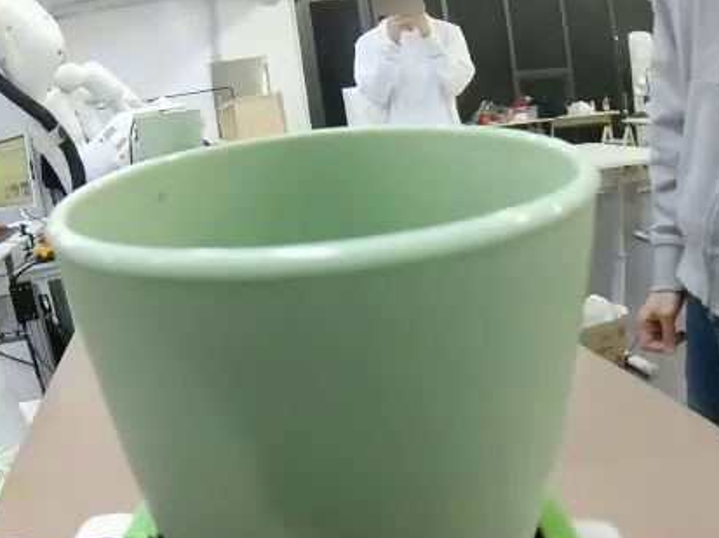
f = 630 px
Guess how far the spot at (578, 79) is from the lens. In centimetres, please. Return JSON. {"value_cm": 637.1}
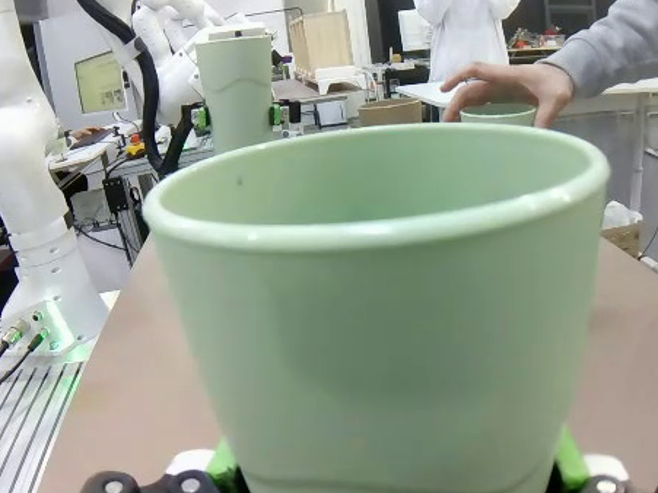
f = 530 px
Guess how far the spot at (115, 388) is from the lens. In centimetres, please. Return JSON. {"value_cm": 44.9}
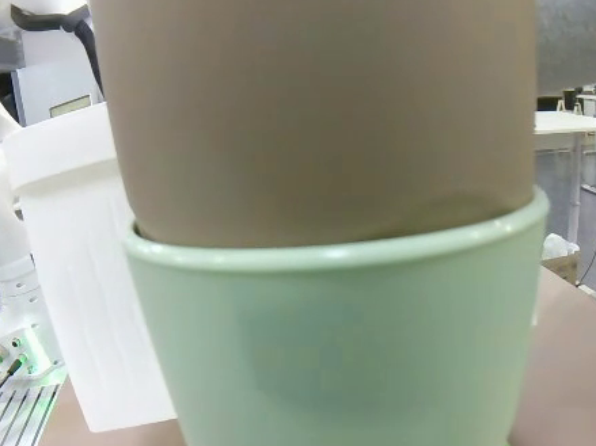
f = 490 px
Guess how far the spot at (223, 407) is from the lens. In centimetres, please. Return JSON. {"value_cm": 7.2}
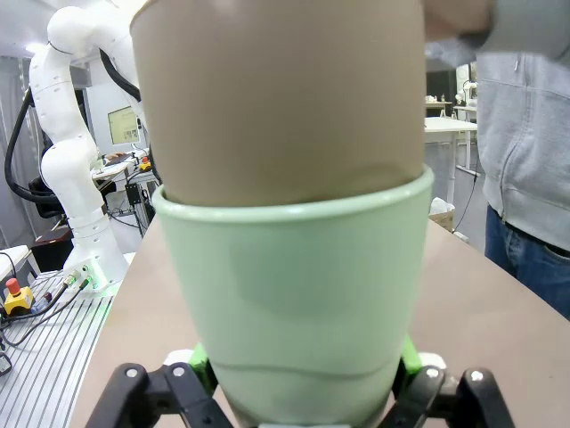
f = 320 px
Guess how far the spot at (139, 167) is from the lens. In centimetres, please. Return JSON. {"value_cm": 227.6}
